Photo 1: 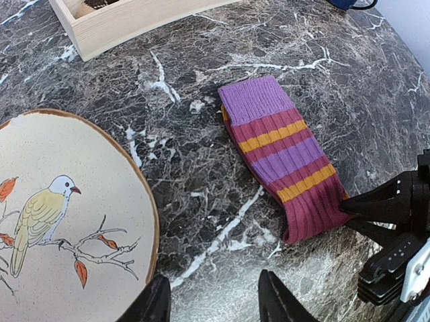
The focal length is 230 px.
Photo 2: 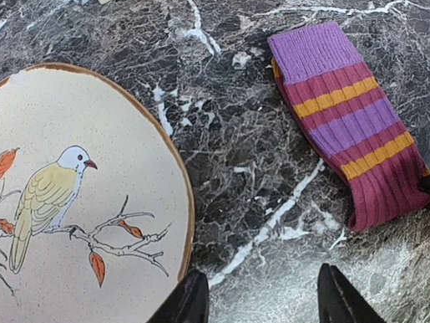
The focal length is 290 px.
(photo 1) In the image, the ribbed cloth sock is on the right.
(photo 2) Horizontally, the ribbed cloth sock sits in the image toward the right.
